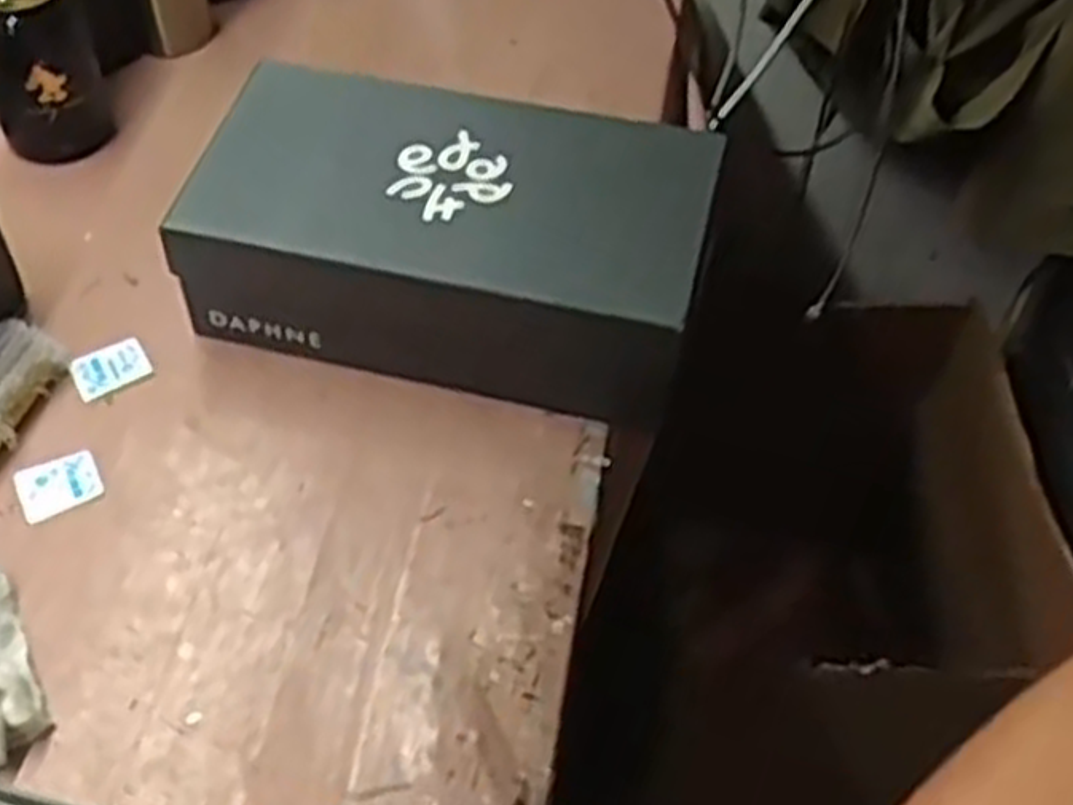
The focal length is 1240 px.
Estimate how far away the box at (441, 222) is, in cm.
74.2
